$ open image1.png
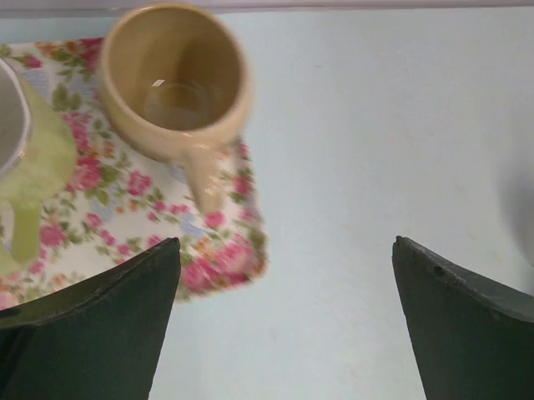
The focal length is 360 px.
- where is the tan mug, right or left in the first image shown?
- Left
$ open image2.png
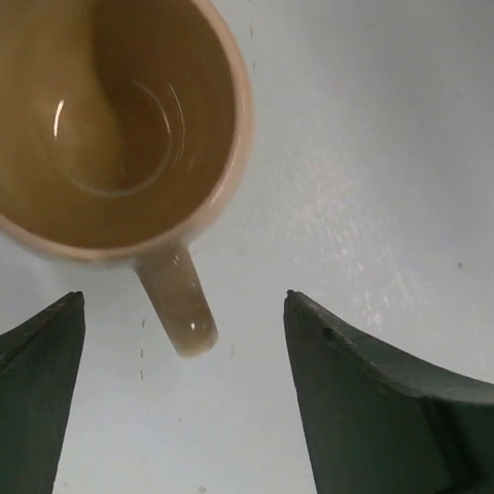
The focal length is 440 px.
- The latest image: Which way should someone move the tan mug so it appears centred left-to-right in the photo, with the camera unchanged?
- Right
